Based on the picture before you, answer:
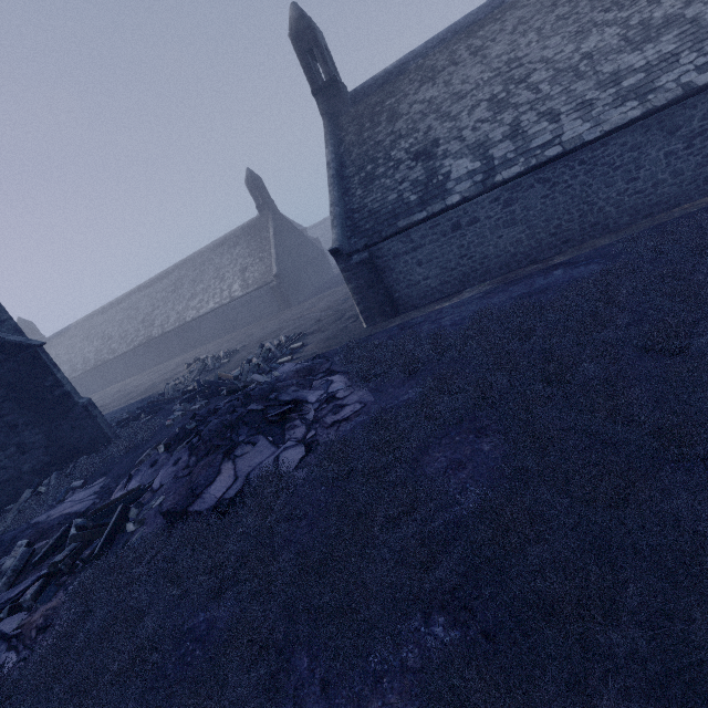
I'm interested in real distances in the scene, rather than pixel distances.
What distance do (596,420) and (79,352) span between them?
54.7 m

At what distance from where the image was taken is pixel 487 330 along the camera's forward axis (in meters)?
7.62

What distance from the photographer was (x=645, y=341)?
16.8 ft

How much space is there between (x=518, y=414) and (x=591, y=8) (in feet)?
48.9

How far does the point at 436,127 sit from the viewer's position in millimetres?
13125

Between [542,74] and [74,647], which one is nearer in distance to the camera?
[74,647]

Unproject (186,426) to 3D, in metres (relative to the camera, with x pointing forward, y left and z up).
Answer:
(9.85, 4.66, -2.02)

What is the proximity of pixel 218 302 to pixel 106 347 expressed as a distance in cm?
1785

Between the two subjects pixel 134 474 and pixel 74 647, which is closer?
pixel 74 647

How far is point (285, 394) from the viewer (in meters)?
9.49

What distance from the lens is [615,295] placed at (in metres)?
6.76

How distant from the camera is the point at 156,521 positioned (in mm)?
6969

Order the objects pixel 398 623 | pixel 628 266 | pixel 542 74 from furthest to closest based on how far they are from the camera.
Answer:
pixel 542 74 → pixel 628 266 → pixel 398 623

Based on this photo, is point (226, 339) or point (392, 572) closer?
point (392, 572)

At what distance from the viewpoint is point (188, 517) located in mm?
6941

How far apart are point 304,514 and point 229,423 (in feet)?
13.8

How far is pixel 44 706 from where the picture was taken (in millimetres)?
4062

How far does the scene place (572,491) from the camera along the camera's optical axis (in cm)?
360

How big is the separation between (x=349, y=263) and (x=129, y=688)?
1173cm

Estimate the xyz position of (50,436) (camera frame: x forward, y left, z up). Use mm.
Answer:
(13180, 11306, -3068)

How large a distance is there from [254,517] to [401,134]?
14.4 m

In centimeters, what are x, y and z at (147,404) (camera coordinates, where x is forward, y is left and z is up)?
(1756, 1024, -250)

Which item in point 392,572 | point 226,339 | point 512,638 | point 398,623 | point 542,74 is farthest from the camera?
point 226,339
